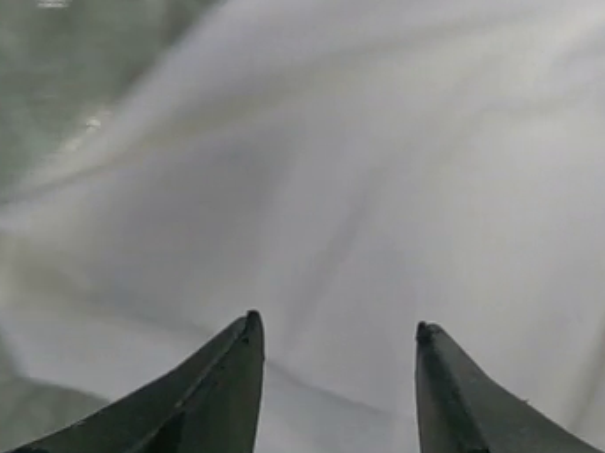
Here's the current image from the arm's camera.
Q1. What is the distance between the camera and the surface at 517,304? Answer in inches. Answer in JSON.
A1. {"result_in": 10.5}

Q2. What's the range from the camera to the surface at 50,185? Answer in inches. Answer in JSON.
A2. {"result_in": 9.1}

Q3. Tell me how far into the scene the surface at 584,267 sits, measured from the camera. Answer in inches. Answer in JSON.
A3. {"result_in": 10.6}

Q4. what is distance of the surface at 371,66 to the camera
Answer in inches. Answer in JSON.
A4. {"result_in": 9.6}

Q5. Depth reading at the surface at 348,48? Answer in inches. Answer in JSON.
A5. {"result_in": 9.5}

